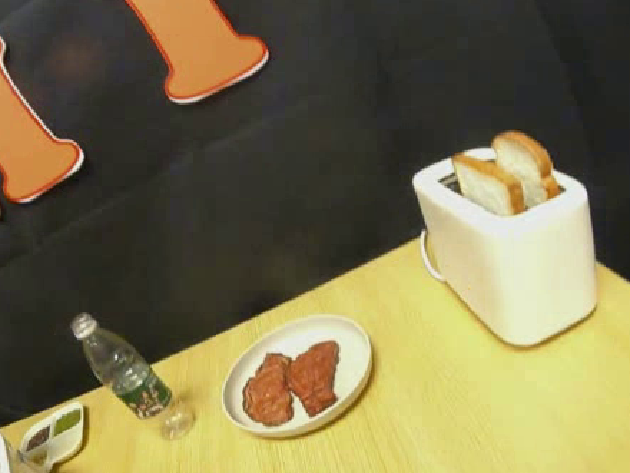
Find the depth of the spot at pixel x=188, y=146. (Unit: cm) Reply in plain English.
The image puts the spot at pixel x=188, y=146 at a depth of 65.5 centimetres.

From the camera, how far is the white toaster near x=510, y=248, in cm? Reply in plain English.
The estimated depth of the white toaster near x=510, y=248 from the camera is 37.5 centimetres.

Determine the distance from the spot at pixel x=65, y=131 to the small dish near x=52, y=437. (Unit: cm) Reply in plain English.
The distance of the spot at pixel x=65, y=131 from the small dish near x=52, y=437 is about 58.9 centimetres.

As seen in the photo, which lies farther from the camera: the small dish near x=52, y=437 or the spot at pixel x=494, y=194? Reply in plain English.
As for the small dish near x=52, y=437 and the spot at pixel x=494, y=194, the farther away is the small dish near x=52, y=437.

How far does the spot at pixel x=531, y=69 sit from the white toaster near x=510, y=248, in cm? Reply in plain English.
The direct distance between the white toaster near x=510, y=248 and the spot at pixel x=531, y=69 works out to 50.6 centimetres.

